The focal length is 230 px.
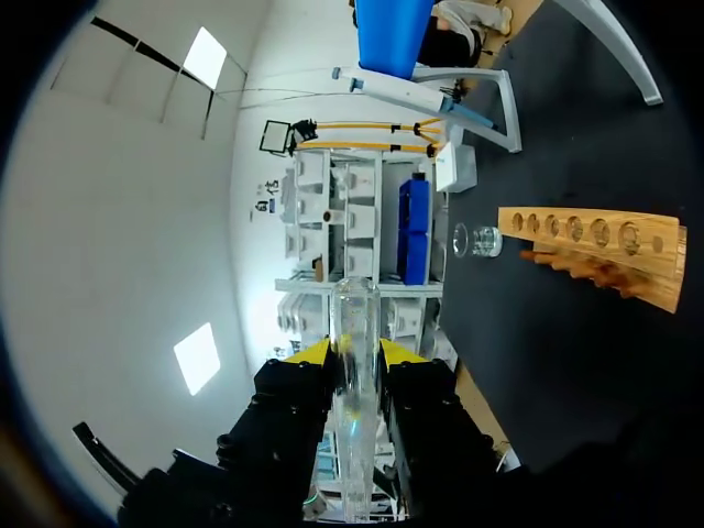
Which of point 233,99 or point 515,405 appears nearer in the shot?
point 515,405

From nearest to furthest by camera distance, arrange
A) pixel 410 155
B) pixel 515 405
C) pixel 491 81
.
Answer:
pixel 515 405
pixel 491 81
pixel 410 155

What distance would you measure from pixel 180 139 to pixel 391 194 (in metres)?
2.145

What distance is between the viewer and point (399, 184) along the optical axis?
2286mm

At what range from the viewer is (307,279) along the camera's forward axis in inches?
81.38

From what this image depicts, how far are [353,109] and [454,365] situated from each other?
2.898 metres

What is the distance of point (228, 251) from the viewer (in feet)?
8.019

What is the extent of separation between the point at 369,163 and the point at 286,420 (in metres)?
2.257

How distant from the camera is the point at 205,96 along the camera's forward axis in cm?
153.6

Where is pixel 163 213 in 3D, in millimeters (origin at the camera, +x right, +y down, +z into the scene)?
(-1584, -351, 1388)

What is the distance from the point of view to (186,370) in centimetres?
154.5

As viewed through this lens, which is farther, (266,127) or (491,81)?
(266,127)

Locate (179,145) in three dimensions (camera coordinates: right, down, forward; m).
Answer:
(-1.554, -0.977, 1.421)

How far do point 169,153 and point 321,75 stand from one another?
187.5cm

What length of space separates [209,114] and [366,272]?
2271mm

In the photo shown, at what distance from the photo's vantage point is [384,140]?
2.157 meters

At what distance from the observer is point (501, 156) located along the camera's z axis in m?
0.352

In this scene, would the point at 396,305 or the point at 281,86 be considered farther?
the point at 281,86

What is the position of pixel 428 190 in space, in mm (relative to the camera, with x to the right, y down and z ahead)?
(560, -516, 1705)

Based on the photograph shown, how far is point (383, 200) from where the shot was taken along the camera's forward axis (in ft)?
7.630

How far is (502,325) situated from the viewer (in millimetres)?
358

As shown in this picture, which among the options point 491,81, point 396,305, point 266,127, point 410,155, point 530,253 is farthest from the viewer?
point 410,155

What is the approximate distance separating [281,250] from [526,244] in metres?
2.435
